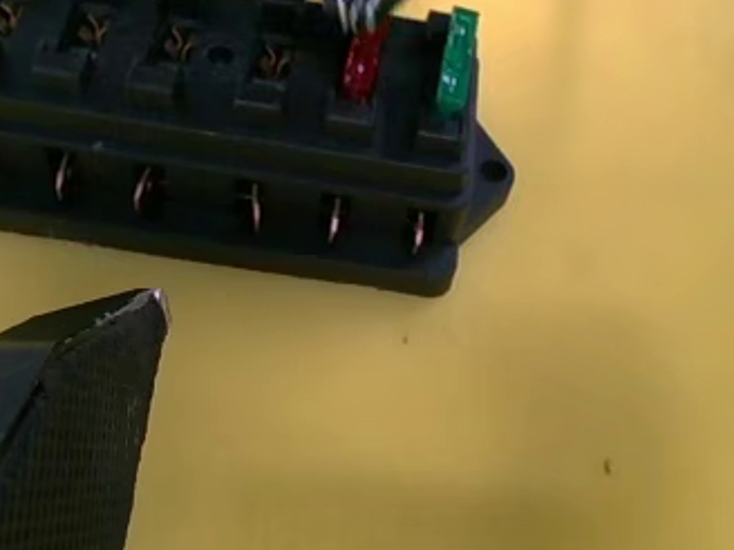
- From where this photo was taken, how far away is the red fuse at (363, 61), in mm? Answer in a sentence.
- The distance from the camera to the red fuse at (363, 61) is 138 mm.
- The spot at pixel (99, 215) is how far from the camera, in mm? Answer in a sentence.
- Measured from the camera, the spot at pixel (99, 215) is 148 mm away.
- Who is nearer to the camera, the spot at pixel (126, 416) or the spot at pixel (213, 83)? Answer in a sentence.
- For the spot at pixel (126, 416) versus the spot at pixel (213, 83), closer to the camera is the spot at pixel (126, 416).
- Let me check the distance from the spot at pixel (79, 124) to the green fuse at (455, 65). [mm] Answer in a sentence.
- The Euclidean distance from the spot at pixel (79, 124) to the green fuse at (455, 65) measures 59 mm.
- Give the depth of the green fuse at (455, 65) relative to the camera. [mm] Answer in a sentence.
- Along the camera's viewing axis, the green fuse at (455, 65) is 140 mm out.
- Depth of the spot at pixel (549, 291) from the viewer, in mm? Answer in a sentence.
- In camera coordinates, the spot at pixel (549, 291) has a depth of 156 mm.
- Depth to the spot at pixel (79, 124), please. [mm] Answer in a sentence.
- In camera coordinates, the spot at pixel (79, 124) has a depth of 137 mm.
